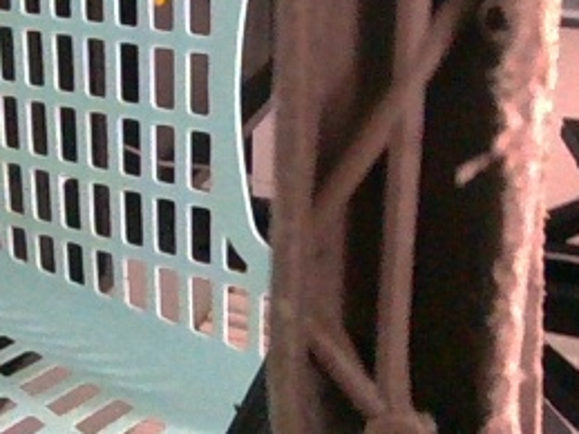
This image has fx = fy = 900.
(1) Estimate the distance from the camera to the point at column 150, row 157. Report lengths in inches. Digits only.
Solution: 13.0
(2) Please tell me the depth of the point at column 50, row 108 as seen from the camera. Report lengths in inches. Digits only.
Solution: 13.8
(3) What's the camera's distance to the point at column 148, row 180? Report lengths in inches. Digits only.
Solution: 13.1
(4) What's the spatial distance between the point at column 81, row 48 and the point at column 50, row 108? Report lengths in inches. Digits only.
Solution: 1.3
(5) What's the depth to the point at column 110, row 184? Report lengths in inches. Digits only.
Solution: 13.7
